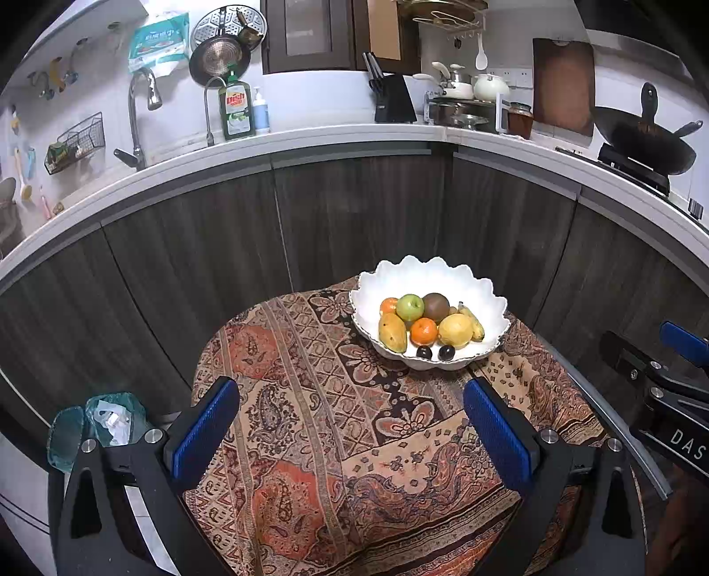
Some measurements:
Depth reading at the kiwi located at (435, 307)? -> 46.4 cm
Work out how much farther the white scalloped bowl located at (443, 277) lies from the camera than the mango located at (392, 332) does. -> 11.7 cm
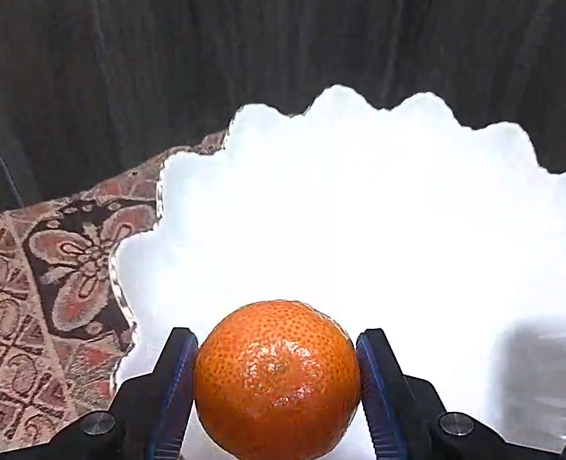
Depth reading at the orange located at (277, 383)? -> 9.7 cm
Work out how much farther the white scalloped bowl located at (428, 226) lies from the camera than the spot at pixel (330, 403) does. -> 18.1 cm
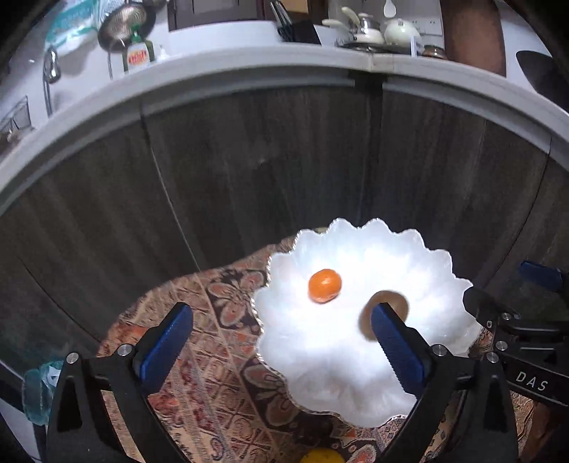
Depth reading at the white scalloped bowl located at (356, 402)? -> 17.5 cm
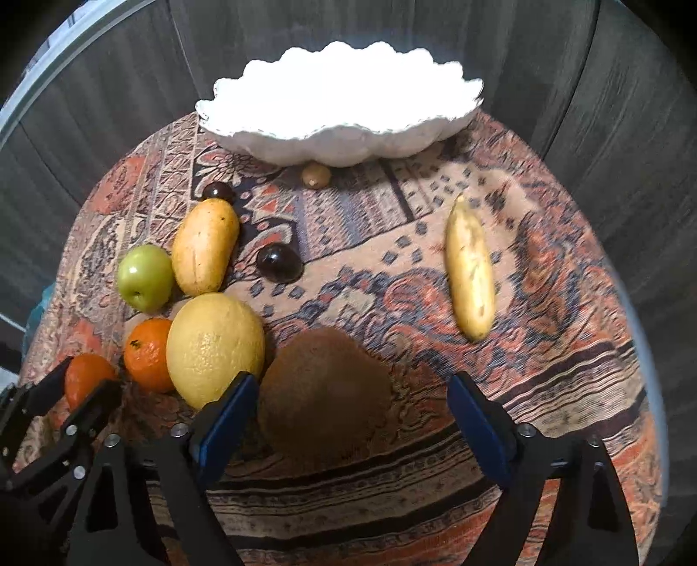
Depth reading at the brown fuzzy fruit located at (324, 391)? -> 9.7 cm
